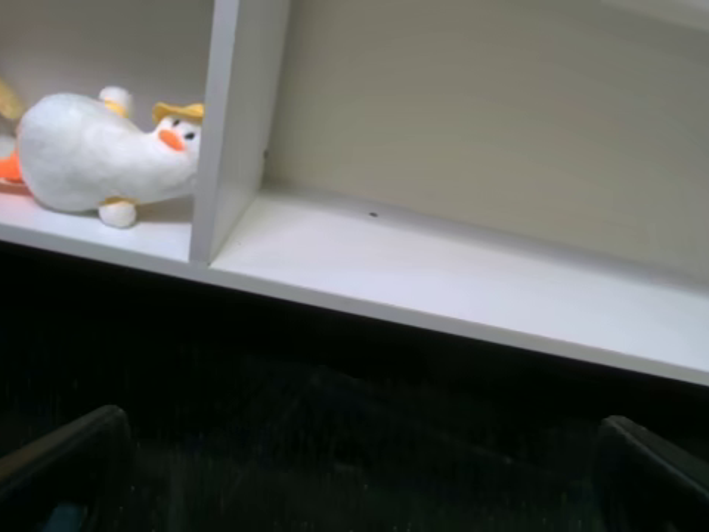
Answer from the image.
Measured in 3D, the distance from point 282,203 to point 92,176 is 16.1 centimetres.
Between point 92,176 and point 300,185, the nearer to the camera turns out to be point 92,176.
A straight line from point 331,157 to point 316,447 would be 27.0 centimetres long.
